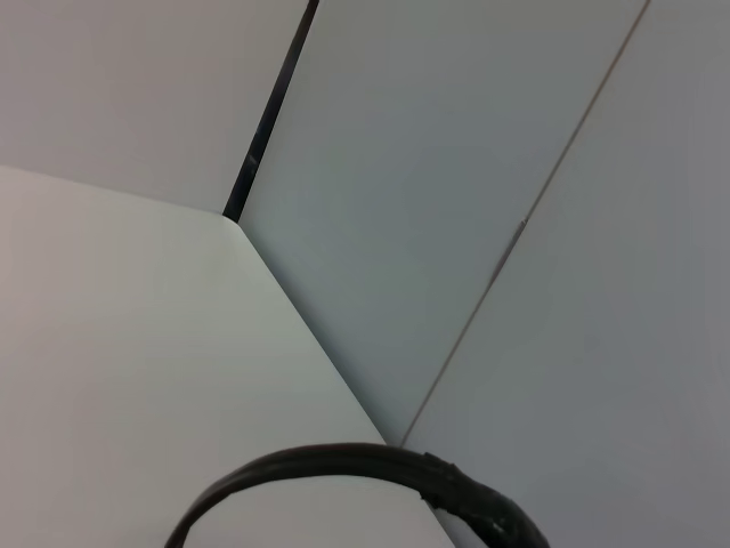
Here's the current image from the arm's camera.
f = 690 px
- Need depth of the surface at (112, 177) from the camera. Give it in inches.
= 28.3
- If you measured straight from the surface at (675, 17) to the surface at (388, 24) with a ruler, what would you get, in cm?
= 29.0
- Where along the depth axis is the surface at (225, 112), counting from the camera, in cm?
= 73.4
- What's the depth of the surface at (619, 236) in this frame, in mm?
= 409
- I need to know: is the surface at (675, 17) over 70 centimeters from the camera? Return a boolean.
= False
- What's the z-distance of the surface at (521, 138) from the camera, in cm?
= 47.9
